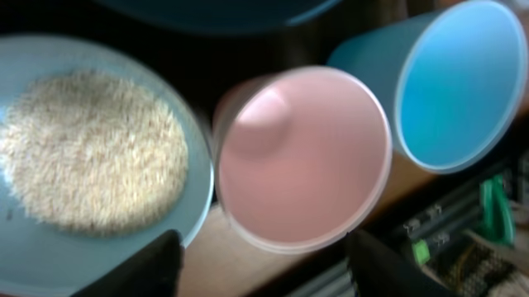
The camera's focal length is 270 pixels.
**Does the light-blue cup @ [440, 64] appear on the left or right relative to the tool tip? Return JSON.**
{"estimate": "right"}

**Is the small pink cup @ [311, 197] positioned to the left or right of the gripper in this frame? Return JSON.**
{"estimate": "right"}

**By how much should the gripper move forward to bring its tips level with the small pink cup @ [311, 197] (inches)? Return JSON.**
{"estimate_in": 1.9}

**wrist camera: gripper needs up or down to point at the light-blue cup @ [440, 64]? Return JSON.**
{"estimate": "up"}

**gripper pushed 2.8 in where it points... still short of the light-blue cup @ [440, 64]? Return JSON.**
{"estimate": true}

